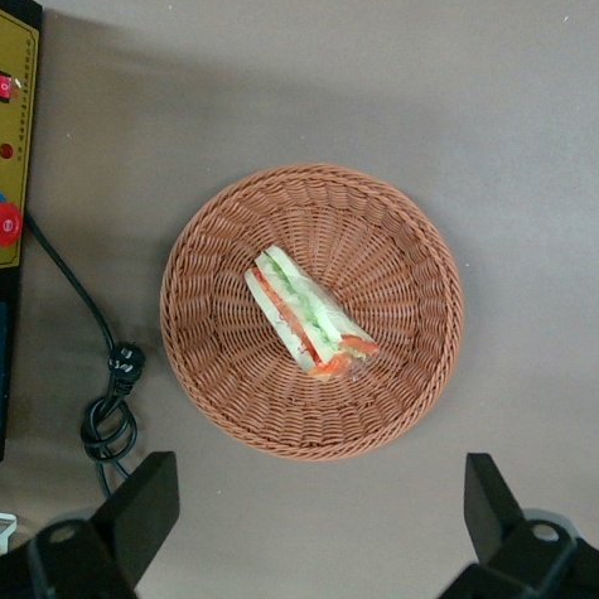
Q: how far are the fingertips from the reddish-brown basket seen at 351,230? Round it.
About 35 cm straight-line.

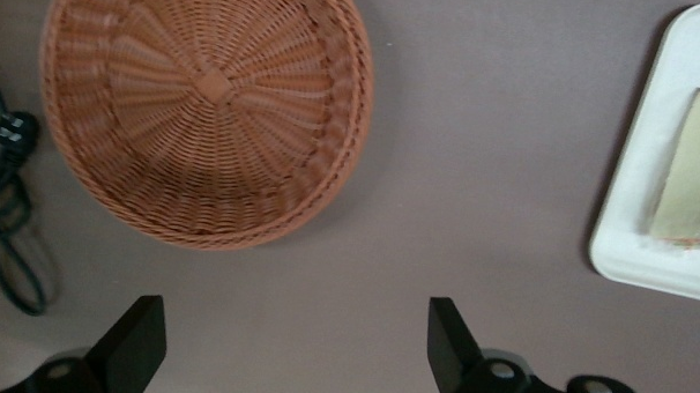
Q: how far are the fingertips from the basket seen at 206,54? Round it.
About 31 cm straight-line.

